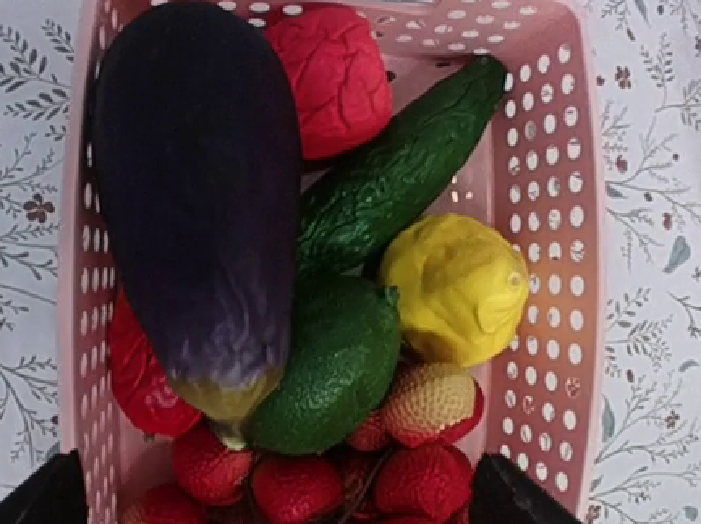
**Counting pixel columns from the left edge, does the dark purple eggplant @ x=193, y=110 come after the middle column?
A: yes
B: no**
B

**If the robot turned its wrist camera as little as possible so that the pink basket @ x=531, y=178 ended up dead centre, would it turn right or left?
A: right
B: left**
A

